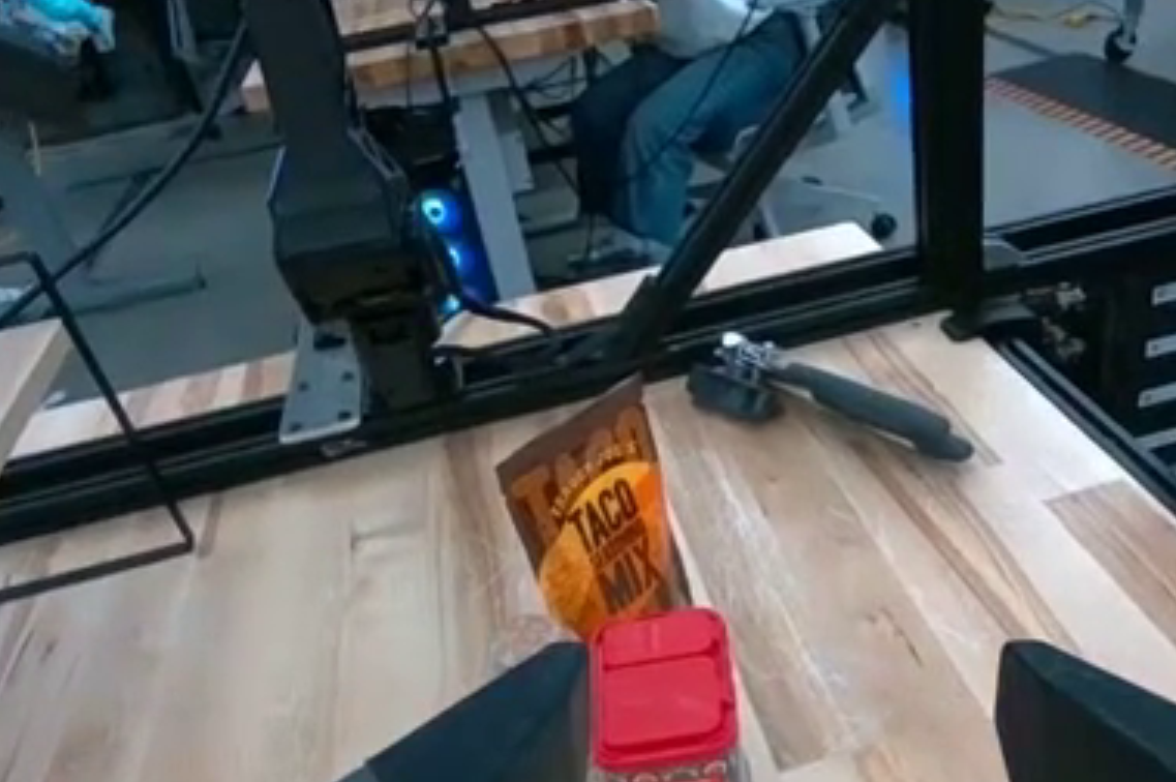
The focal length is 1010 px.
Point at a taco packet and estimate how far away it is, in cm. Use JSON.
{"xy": [591, 519], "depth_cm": 38.9}
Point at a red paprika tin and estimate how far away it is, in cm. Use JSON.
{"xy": [665, 749], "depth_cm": 31.2}
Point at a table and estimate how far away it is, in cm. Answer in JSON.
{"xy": [94, 699], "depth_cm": 48.6}
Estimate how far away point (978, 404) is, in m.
0.588
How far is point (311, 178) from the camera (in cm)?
55.0
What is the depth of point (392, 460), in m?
0.628
